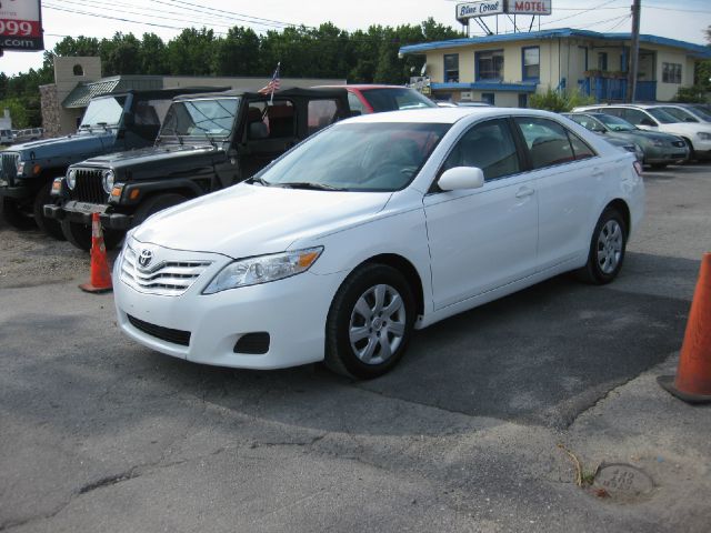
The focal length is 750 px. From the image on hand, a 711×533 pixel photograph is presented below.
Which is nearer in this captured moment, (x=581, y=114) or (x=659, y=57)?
(x=581, y=114)

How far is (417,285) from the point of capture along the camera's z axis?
16.5 ft

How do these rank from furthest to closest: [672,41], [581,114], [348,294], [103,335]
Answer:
[672,41], [581,114], [103,335], [348,294]

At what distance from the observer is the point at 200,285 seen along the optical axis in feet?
14.4

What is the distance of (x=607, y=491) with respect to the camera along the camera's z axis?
11.2ft

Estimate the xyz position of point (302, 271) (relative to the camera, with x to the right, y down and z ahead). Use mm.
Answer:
(-307, 29, 4348)

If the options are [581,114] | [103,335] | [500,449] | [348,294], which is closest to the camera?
[500,449]

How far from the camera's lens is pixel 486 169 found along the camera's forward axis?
221 inches

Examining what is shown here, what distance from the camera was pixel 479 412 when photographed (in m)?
4.28

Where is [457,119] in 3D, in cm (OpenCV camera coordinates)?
(77, -111, 562)

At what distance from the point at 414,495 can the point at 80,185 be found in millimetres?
6655

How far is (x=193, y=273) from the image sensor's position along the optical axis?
4.46 m

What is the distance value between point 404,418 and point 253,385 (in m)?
1.09

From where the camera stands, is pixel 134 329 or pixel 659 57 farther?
pixel 659 57

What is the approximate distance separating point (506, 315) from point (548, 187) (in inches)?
43.3

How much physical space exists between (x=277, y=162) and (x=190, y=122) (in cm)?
357

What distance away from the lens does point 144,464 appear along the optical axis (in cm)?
381

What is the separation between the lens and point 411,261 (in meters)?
4.89

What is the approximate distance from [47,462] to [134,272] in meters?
1.42

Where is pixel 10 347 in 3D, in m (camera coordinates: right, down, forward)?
(-2.68, 0.62, 5.79)

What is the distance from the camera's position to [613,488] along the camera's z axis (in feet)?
11.3

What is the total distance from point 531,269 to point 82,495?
3740 millimetres

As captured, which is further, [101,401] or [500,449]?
[101,401]
